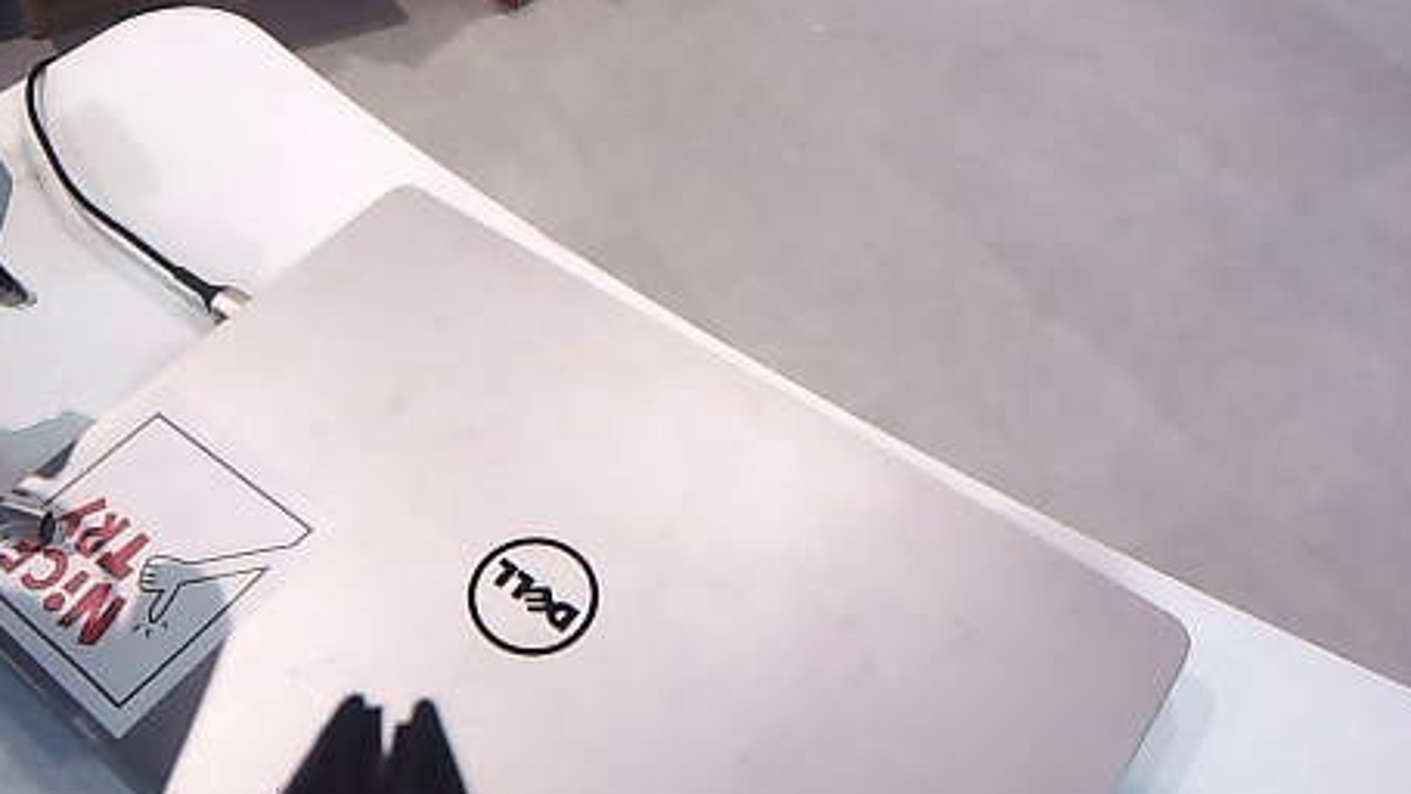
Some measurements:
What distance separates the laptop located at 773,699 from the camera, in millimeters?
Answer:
About 409 millimeters
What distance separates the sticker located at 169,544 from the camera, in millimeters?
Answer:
About 453 millimeters
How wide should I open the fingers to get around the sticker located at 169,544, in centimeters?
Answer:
About 8.3 centimeters
